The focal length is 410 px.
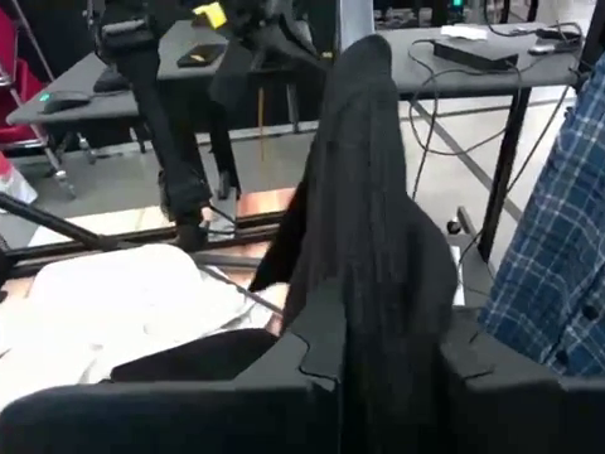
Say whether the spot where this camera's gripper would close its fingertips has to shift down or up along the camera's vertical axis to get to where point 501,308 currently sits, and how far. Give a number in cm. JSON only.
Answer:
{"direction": "down", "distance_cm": 12.1}

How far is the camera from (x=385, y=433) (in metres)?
0.072

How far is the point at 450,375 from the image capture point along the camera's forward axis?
0.207 ft

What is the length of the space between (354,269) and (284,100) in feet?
9.496

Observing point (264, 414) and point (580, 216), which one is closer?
point (264, 414)

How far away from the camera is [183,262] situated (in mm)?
751

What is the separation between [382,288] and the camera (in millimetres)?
79

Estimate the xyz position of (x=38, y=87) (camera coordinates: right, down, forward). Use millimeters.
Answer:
(-1424, -755, 2294)

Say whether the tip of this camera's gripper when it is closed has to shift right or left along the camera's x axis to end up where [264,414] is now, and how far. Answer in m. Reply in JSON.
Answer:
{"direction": "left", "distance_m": 0.022}

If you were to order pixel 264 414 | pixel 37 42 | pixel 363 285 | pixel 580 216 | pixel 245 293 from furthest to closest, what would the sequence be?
1. pixel 37 42
2. pixel 245 293
3. pixel 580 216
4. pixel 363 285
5. pixel 264 414

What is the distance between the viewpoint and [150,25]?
0.613 meters

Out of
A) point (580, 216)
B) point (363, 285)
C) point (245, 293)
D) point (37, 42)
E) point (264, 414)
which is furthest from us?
point (37, 42)

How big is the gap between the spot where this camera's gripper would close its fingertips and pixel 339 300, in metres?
0.025

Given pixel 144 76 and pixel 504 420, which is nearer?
pixel 504 420

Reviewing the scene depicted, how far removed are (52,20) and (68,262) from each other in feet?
6.709

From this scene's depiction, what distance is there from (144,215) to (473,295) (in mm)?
1146

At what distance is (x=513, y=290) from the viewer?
2.083 feet

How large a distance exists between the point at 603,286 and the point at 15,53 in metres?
2.612

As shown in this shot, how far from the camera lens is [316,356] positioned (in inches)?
2.52

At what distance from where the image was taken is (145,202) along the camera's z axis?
2292mm

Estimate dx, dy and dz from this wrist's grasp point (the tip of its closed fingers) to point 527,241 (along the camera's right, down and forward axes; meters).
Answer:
(0.320, 0.003, 0.478)

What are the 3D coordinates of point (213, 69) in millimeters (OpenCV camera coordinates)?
(-209, -373, 981)

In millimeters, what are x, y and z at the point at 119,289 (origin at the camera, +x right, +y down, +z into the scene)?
(-314, 107, 722)

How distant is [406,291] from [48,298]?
0.760 metres

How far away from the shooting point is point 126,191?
7.910ft

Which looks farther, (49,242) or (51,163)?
(51,163)

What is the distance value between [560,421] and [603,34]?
3.164ft
